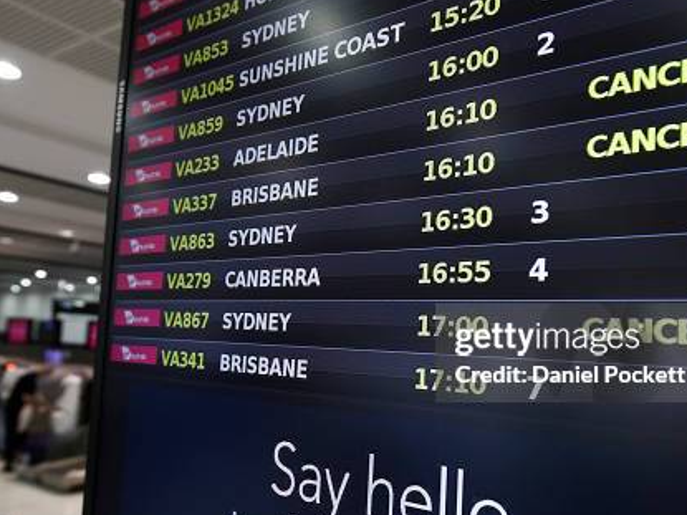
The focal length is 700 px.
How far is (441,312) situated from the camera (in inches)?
37.0

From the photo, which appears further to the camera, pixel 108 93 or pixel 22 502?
pixel 22 502

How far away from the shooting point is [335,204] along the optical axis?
1111 mm

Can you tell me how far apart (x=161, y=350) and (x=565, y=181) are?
84 centimetres

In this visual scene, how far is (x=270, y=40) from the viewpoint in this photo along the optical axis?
1281 millimetres

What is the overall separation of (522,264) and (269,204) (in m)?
0.50

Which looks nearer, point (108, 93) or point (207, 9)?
point (207, 9)

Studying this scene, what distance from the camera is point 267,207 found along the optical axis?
122 cm

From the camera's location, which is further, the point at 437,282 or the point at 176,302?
the point at 176,302

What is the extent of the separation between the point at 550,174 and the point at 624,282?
0.17 meters

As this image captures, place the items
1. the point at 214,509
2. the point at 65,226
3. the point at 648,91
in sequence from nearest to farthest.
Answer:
the point at 648,91 → the point at 214,509 → the point at 65,226

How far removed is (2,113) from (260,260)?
5458 millimetres

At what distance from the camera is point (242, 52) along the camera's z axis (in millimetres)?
1334

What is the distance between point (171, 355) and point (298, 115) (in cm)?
51

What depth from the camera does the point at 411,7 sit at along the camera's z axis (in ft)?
3.49

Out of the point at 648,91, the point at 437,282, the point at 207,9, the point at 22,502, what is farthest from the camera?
the point at 22,502

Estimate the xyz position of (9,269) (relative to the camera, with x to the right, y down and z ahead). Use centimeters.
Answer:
(-964, 33, 2015)

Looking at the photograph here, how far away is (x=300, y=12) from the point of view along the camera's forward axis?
1237 mm

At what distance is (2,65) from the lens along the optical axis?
15.4 feet

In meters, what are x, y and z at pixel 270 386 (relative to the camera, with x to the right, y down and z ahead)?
(-0.12, 0.21, 1.14)

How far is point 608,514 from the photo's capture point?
75 cm

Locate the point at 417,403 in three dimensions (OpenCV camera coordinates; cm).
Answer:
(10, 20, 94)

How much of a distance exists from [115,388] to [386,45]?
2.88 feet
